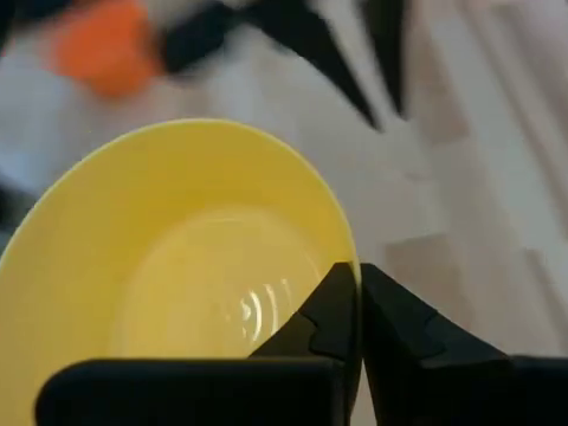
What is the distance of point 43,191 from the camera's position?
16.32 inches

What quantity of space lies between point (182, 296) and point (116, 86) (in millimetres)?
365

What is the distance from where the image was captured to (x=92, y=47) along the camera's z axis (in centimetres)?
47.5

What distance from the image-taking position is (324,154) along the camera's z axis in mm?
327

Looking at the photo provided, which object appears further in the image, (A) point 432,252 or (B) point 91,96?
(B) point 91,96

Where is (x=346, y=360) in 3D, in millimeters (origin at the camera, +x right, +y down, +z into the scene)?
(10, 23, 60)

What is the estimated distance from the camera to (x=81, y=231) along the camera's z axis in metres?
0.140

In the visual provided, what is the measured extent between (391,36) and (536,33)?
218 millimetres

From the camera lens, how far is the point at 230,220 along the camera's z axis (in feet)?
0.483

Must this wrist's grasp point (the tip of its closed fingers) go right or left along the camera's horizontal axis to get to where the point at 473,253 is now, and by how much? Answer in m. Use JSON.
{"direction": "right", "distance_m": 0.109}

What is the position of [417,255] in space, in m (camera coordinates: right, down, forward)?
(0.094, 0.030, 0.262)

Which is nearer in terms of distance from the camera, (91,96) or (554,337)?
(554,337)

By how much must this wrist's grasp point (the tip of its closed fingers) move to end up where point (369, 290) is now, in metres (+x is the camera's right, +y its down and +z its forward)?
(-0.001, -0.003, -0.022)

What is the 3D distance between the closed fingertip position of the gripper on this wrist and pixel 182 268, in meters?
0.071

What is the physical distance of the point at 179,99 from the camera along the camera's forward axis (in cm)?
41.8

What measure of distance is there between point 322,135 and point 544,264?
19.9 centimetres

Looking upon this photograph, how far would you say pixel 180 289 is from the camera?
146mm

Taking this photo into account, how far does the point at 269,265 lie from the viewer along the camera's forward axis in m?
0.138

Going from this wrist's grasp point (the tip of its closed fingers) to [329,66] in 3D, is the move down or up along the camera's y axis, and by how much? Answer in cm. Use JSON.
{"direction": "up", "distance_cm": 9.5}

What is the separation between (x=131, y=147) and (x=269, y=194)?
4.7cm

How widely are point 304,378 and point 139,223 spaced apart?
126 millimetres

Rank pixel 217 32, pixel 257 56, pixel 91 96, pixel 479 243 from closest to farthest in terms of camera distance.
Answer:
pixel 217 32 → pixel 479 243 → pixel 257 56 → pixel 91 96

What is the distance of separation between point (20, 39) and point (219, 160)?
0.614 meters

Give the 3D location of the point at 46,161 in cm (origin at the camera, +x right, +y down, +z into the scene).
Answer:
(-25.3, -5.5, 43.6)

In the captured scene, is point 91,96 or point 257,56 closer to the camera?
point 257,56

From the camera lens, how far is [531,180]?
25.9 centimetres

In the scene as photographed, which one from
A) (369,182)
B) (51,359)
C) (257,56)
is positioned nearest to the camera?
(51,359)
